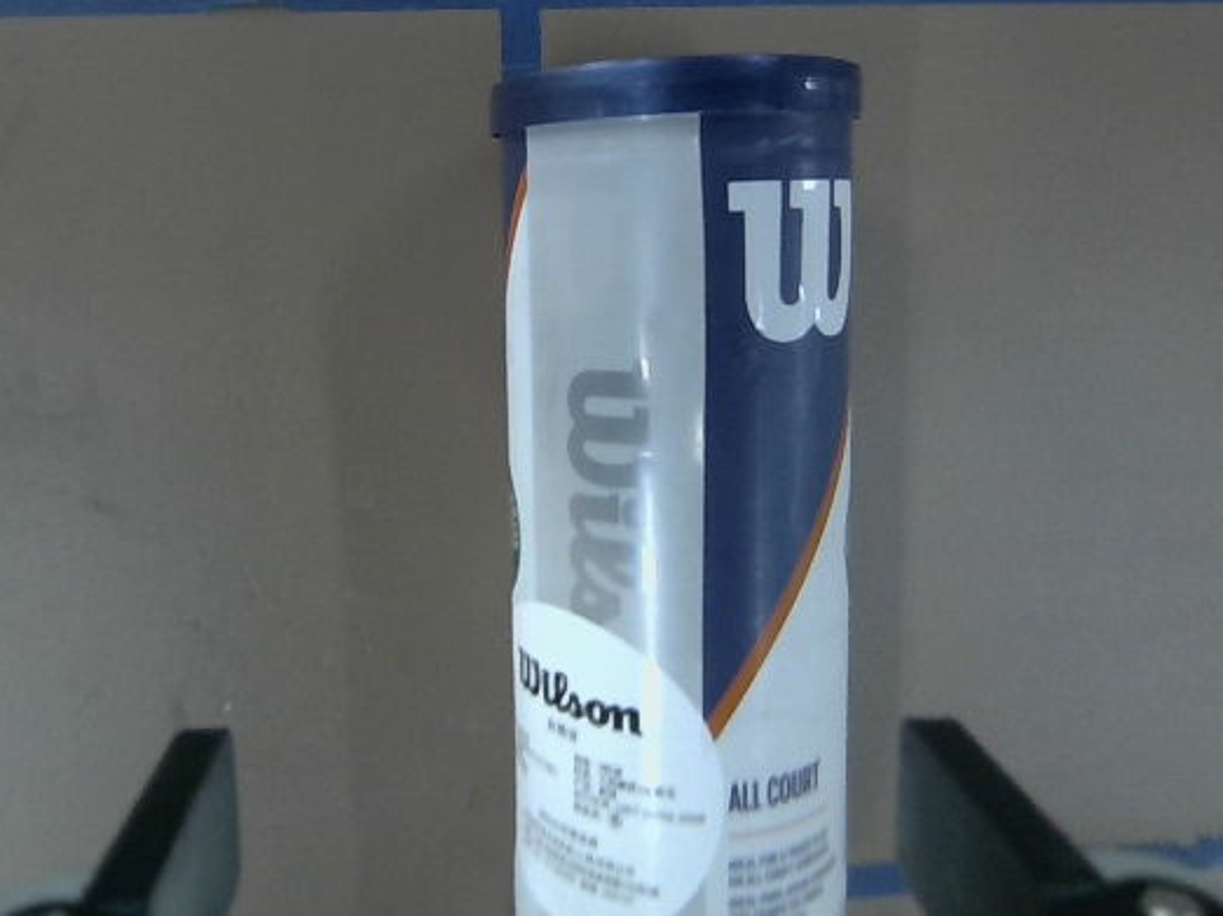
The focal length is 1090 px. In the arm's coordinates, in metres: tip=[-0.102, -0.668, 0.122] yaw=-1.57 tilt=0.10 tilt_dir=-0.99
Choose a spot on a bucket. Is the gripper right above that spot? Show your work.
Bucket: pixel (685, 497)
Going straight down, the gripper lands at: (504, 603)
Error right in the image ≈ 0.032 m
Error up in the image ≈ 0.028 m
Image right, in the arm's axes = (cos(yaw), sin(yaw)) = (cos(-1.57), sin(-1.57)) = (0.001, -1.000)
Image up, in the arm's axes = (-sin(yaw), cos(yaw)) = (1.000, 0.001)
Move = error right × image right + error up × image up = 0.032 × (0.001, -1.000) + 0.028 × (1.000, 0.001) = (0.028, -0.032) m
New position = tip + move = (-0.102, -0.668) + (0.028, -0.032) = (-0.074, -0.700) m
Distance to move = √(0.028² + (-0.032)²) = 0.043 m
Lined up (within 0.02 m)? 0.043 ≥ 0.02, so no
